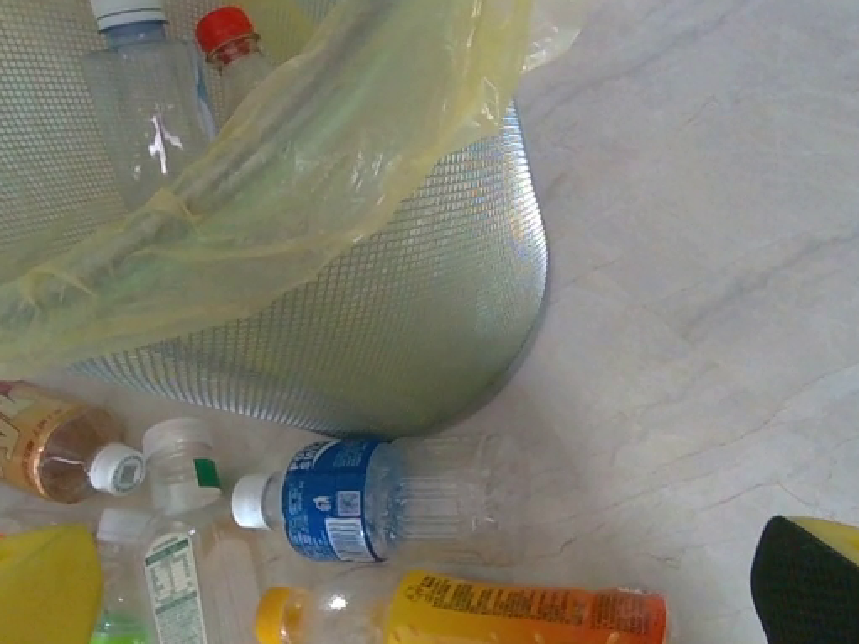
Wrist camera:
1. After a quarter turn to the right, which edge would the red cap seen at (x=229, y=42) be closer to, the bottom or top?
Top.
2. Scanning the image from left to right, would you reach the white cap seen at (x=128, y=4) after or before the gripper?
Before.
